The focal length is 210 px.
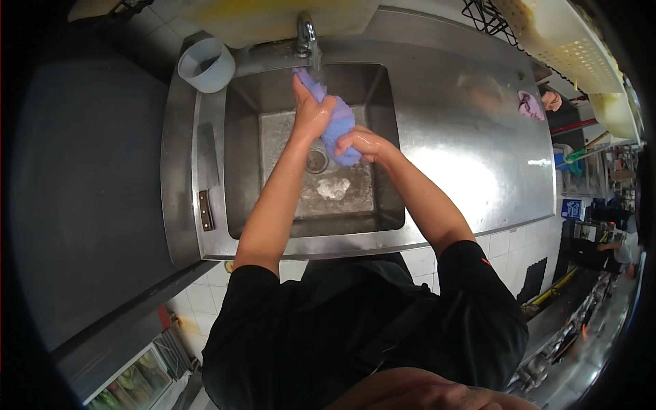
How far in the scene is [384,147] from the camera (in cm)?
39.4

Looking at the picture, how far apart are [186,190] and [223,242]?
0.641 ft

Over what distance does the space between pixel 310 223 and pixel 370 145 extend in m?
0.598

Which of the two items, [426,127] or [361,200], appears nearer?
[426,127]

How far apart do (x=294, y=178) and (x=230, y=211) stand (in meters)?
0.329

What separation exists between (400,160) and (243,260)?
344 millimetres

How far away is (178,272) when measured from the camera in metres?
0.457

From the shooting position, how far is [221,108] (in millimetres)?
542

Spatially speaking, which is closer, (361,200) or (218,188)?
(218,188)

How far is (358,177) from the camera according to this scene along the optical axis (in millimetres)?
910

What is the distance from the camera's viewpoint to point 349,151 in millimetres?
398

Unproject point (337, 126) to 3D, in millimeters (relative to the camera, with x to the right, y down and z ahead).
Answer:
(12, -130, 366)

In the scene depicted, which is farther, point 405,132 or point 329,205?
point 329,205

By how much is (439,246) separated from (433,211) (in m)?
0.070

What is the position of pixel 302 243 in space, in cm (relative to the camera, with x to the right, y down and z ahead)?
(-10.1, 16.2, 73.1)

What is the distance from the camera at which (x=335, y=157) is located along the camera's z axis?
40.3cm

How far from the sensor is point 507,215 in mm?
576

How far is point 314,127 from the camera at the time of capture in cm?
35.1

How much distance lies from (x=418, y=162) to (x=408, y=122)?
12.3cm

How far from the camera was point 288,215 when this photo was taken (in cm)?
37.2

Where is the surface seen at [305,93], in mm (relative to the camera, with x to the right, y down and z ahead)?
(-47, -192, 352)
